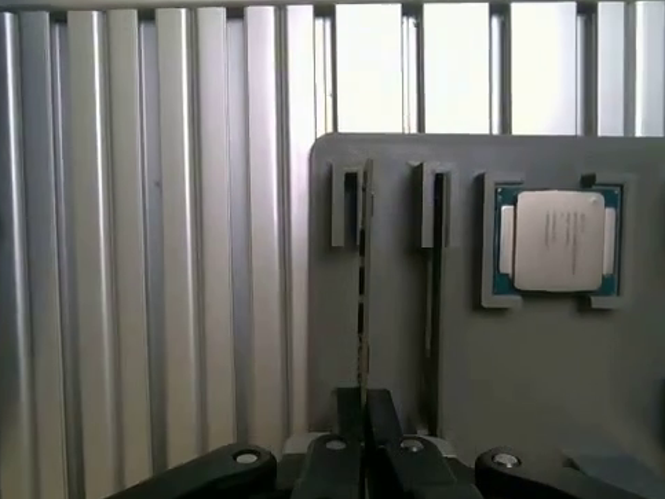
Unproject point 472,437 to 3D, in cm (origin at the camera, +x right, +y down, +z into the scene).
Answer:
(6.3, 8.5, 24.4)

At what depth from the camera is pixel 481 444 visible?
244mm

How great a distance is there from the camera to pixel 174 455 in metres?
0.25

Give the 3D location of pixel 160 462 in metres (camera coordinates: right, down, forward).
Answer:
(-0.080, 0.099, 0.247)

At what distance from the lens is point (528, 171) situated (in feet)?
0.79

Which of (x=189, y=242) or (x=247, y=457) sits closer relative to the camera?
(x=247, y=457)

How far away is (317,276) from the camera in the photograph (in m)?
0.24

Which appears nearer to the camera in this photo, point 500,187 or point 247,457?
point 247,457

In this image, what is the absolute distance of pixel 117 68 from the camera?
9.53 inches

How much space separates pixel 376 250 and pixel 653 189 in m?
0.13

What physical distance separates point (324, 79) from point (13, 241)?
161mm

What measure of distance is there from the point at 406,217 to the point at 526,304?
0.07m

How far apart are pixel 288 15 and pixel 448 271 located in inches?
5.33

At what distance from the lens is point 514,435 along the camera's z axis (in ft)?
0.80

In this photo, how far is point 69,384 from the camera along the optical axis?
245 millimetres

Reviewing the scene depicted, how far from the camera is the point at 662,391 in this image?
246 mm
